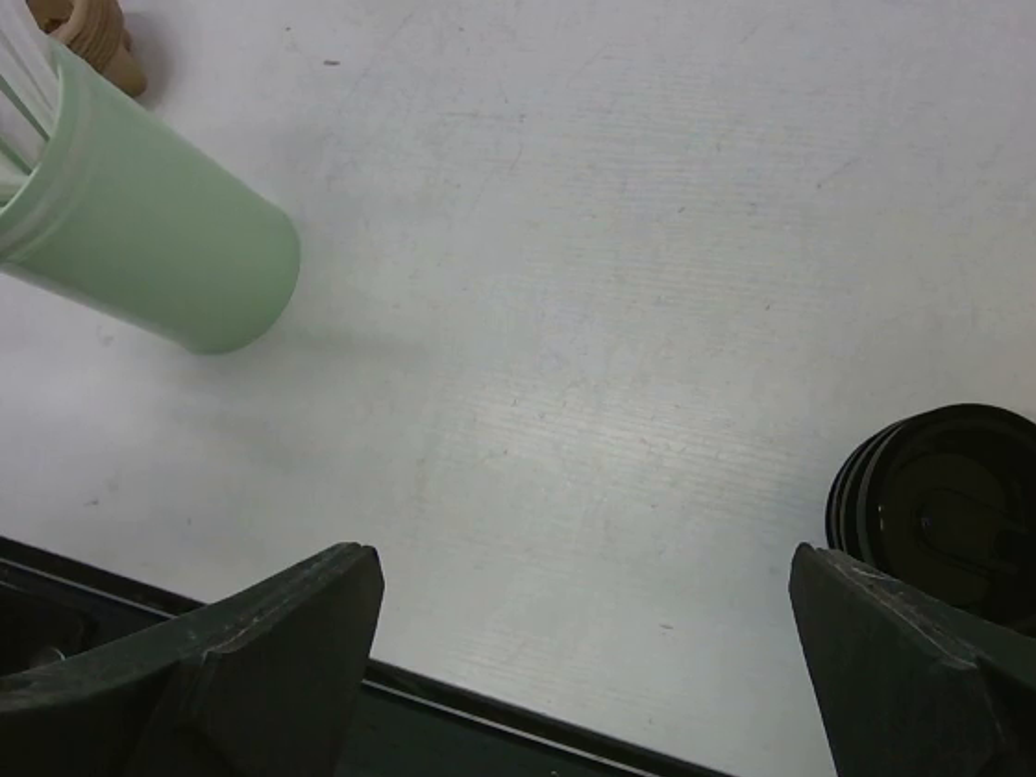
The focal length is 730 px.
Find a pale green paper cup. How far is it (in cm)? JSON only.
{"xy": [124, 222], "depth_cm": 33.4}
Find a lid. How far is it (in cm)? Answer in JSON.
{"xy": [975, 513], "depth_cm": 28.0}
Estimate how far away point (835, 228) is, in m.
0.36
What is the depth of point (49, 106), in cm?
31.7
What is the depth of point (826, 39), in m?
0.38
